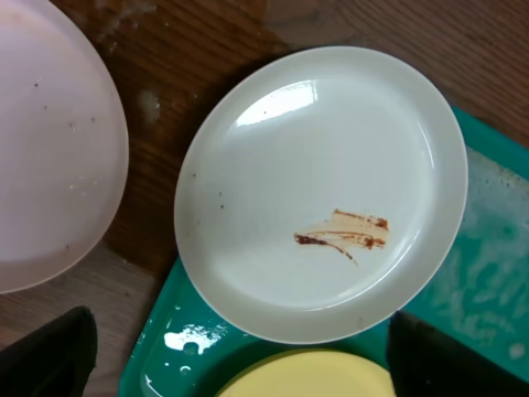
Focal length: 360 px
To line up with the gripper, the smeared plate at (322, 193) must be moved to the left in this image.
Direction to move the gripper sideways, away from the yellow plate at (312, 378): left.
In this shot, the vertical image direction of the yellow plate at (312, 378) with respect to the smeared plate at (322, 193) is down.
